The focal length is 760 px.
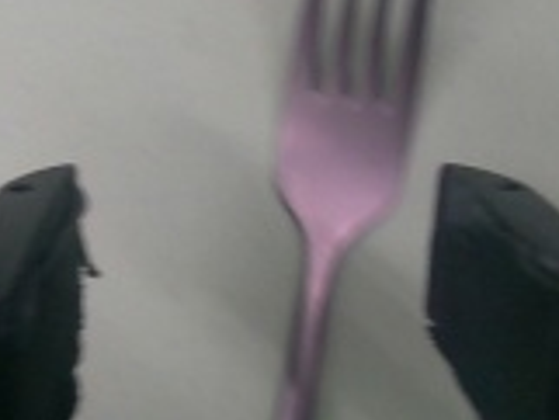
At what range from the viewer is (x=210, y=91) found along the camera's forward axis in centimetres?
14.9

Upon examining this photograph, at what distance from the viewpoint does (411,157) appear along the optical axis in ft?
0.479

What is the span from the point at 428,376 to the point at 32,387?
0.086 m

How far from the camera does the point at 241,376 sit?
0.476ft

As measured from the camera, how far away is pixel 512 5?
0.482ft

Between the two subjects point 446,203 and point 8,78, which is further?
point 8,78

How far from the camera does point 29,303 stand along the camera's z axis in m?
0.073

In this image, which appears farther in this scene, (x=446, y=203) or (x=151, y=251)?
(x=151, y=251)

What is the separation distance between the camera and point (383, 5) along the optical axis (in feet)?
0.487

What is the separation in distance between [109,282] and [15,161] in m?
0.032

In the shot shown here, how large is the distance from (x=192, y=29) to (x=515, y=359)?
9.6 centimetres

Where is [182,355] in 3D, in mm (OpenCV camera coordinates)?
(-19, 28, 146)

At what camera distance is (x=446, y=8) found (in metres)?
0.148

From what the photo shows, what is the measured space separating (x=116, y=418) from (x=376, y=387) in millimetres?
50

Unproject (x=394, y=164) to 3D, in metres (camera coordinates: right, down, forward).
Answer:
(0.021, -0.009, 0.146)

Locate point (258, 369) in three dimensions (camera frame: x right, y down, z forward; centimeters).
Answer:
(-0.4, 3.0, 14.5)

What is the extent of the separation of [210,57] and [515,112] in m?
0.059

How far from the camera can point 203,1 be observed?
0.495 ft

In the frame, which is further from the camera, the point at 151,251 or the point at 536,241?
the point at 151,251

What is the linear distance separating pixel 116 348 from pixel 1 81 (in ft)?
0.199

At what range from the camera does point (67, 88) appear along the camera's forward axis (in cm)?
15.1
